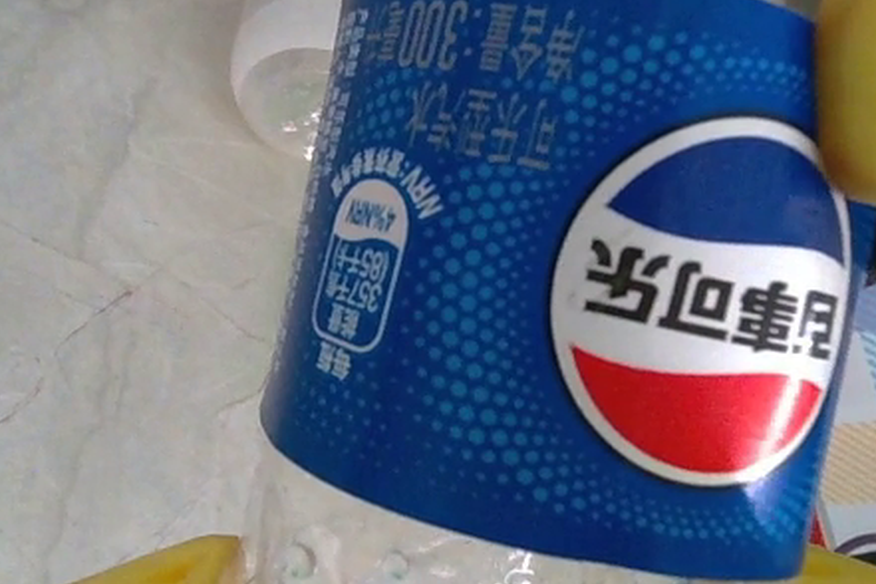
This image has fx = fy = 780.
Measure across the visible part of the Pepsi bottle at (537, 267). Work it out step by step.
True span ≈ 4.3 cm
Endpoints: (303, 231), (848, 315)
Span in pixels = √((848 - 303)² + (315 - 231)²) = 551 px
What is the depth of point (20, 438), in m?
0.19
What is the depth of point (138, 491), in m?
0.21
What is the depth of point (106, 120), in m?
0.22
